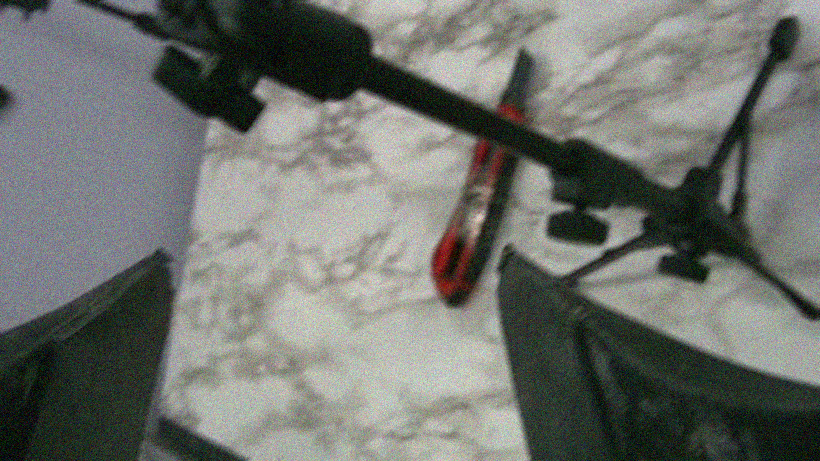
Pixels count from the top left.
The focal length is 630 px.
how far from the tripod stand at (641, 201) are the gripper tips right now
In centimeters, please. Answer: Approximately 15.0 centimetres
